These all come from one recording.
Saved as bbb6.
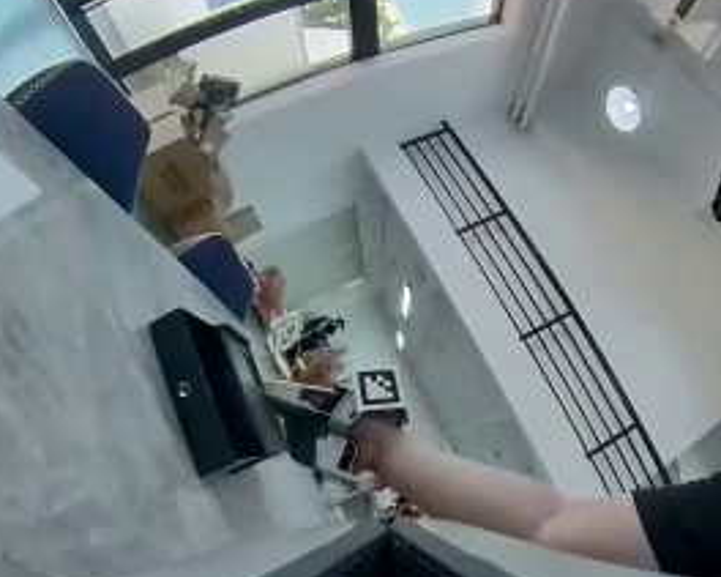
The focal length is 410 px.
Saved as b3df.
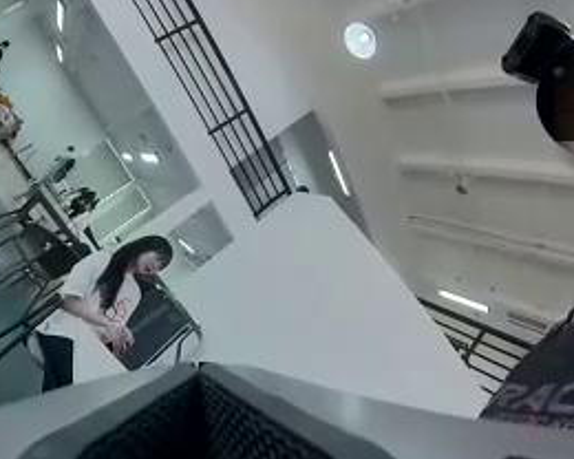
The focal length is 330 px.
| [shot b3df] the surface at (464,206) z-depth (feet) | 19.7 |
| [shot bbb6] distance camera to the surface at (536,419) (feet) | 12.7 |
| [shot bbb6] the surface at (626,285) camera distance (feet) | 14.0 |
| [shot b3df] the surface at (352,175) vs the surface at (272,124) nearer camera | surface at (272,124) |
